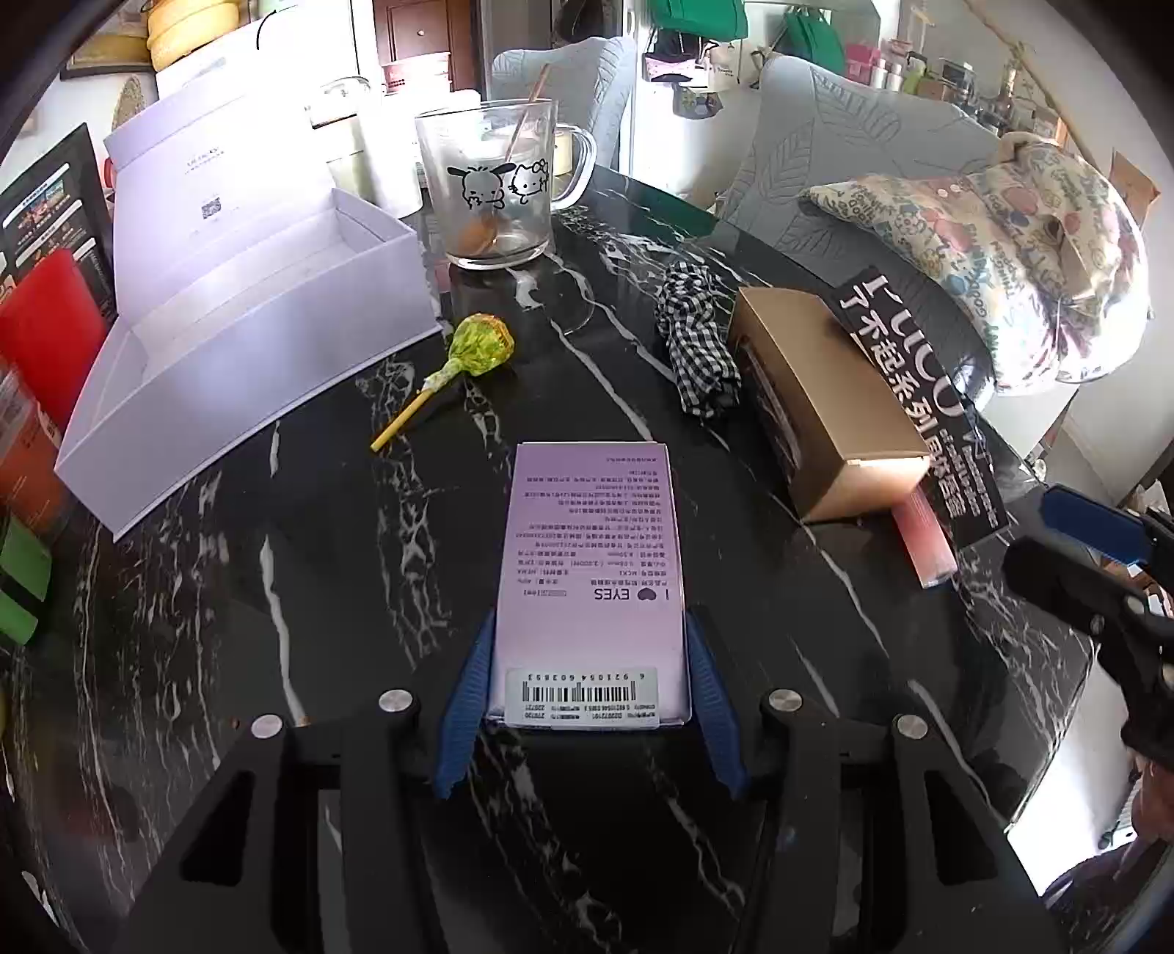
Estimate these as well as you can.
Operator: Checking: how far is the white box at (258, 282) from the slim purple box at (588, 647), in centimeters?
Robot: 40 centimeters.
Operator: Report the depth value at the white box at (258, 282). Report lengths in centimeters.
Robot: 28 centimeters.
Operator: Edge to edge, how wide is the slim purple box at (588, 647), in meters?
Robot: 0.05 meters.
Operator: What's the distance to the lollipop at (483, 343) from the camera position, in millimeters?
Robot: 179 millimeters.
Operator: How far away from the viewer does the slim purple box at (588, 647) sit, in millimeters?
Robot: 109 millimeters.
